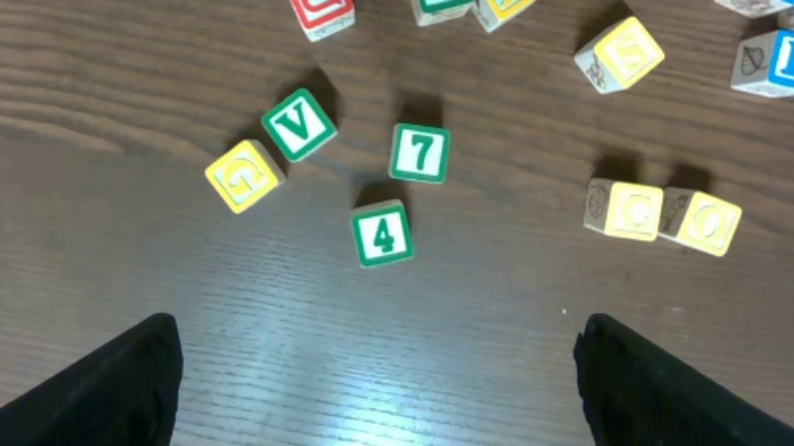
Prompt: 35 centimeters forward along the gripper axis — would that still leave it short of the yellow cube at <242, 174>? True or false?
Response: False

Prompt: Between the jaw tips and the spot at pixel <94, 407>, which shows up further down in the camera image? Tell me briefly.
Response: The spot at pixel <94, 407> is further down in the camera image.

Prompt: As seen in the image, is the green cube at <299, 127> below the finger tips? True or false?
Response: False.

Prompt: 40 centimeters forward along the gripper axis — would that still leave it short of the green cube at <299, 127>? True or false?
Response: False

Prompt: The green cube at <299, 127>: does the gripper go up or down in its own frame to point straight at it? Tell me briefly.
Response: Go down.

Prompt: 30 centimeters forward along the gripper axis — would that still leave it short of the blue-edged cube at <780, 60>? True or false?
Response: False

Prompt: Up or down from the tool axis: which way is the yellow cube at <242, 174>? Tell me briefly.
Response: Shift down.

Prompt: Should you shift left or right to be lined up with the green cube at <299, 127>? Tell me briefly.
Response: Left, judging by the image.

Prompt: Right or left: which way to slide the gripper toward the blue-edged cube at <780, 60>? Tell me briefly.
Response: I'm going with right.

